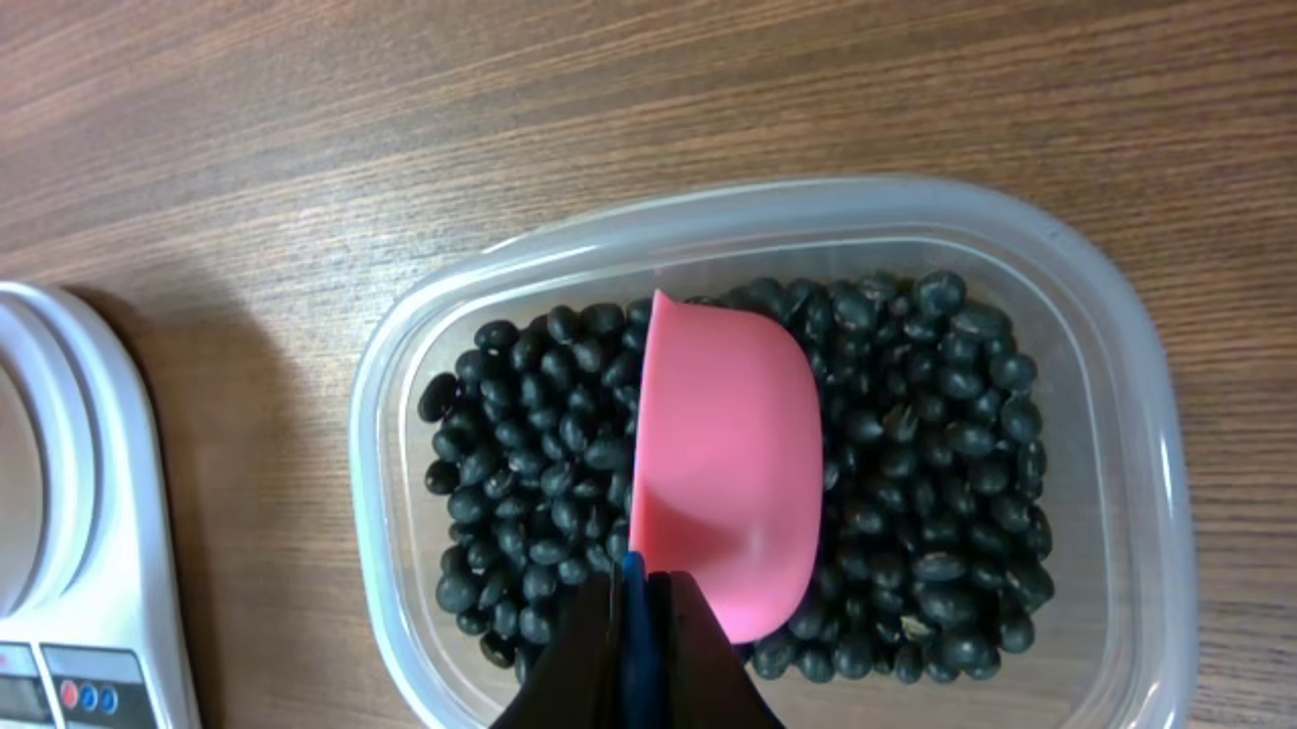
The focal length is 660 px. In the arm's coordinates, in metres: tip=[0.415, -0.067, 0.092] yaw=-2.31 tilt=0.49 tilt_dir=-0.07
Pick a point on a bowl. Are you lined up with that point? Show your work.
Bowl: at (556, 264)
Going straight down, the gripper lands at: (683, 553)
Offset right in the picture ≈ -0.029 m
Offset up in the picture ≈ 0.053 m
Picture right, in the arm's axes = (cos(yaw), sin(yaw)) = (cos(-2.31), sin(-2.31)) = (-0.674, -0.739)
Picture up, in the arm's axes = (-sin(yaw), cos(yaw)) = (0.739, -0.674)
Move = offset right * picture right + offset up * picture up = -0.029 * (-0.674, -0.739) + 0.053 * (0.739, -0.674) = (0.059, -0.014) m
Goal = tip + move = (0.415, -0.067) + (0.059, -0.014) = (0.474, -0.081) m
Length of the move = sqrt(0.059^2 + (-0.014)^2) = 0.061 m
Lined up (within 0.02 m)? 0.061 >= 0.02, so no
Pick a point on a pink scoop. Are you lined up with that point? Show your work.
Pink scoop: at (726, 503)
Going straight down, the gripper lands at: (683, 553)
Offset right in the picture ≈ 0.006 m
Offset up in the picture ≈ 0.008 m
Picture right, in the arm's axes = (cos(yaw), sin(yaw)) = (cos(-2.31), sin(-2.31)) = (-0.674, -0.739)
Picture up, in the arm's axes = (-sin(yaw), cos(yaw)) = (0.739, -0.674)
Move = offset right * picture right + offset up * picture up = 0.006 * (-0.674, -0.739) + 0.008 * (0.739, -0.674) = (0.002, -0.010) m
Goal = tip + move = (0.415, -0.067) + (0.002, -0.010) = (0.417, -0.077) m
Length of the move = sqrt(0.002^2 + (-0.010)^2) = 0.010 m
Lined up (within 0.02 m)? 0.010 < 0.02, so yes
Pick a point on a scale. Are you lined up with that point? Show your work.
Scale: at (92, 638)
Going straight down, the gripper lands at: (683, 553)
Offset right in the picture ≈ -0.279 m
Offset up in the picture ≈ -0.092 m
Picture right, in the arm's axes = (cos(yaw), sin(yaw)) = (cos(-2.31), sin(-2.31)) = (-0.674, -0.739)
Picture up, in the arm's axes = (-sin(yaw), cos(yaw)) = (0.739, -0.674)
Move = offset right * picture right + offset up * picture up = -0.279 * (-0.674, -0.739) + (-0.092) * (0.739, -0.674) = (0.120, 0.268) m
Goal = tip + move = (0.415, -0.067) + (0.120, 0.268) = (0.535, 0.201) m
Length of the move = sqrt(0.120^2 + 0.268^2) = 0.294 m
Lined up (within 0.02 m)? 0.294 >= 0.02, so no
